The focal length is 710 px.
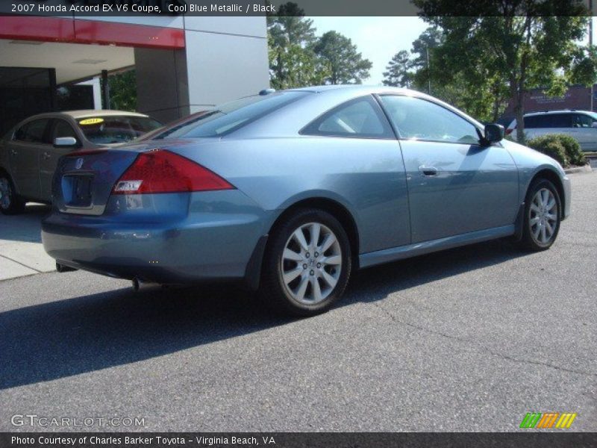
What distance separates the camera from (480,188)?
18.7 feet

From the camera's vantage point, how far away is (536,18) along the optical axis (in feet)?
64.5

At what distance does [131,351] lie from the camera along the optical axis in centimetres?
412

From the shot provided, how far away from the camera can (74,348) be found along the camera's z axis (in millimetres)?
4227

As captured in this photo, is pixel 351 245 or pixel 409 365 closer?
pixel 409 365

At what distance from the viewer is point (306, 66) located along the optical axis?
171 feet

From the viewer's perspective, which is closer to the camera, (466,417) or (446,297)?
(466,417)

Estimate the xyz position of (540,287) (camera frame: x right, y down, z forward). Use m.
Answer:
(1.80, 0.47, 5.26)

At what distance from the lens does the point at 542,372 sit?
3.54 metres

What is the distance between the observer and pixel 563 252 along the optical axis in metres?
6.52

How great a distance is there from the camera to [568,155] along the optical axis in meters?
18.2

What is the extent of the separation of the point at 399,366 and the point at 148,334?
167cm

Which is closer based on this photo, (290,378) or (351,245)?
(290,378)

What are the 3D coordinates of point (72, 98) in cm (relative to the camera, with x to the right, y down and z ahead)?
(-621, -345, 1934)

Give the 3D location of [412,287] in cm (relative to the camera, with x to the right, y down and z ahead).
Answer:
(87, 48, 540)

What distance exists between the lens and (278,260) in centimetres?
438

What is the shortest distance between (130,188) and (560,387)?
2555 millimetres

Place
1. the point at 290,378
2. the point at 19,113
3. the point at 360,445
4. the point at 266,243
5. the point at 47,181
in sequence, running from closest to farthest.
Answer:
the point at 360,445, the point at 290,378, the point at 266,243, the point at 47,181, the point at 19,113

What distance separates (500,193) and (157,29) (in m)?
7.67

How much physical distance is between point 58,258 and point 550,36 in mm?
17620

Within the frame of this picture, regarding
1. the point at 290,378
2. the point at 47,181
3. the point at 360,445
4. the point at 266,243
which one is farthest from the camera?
the point at 47,181

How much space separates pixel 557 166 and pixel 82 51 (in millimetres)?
10640

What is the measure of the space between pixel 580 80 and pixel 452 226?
16.3 m
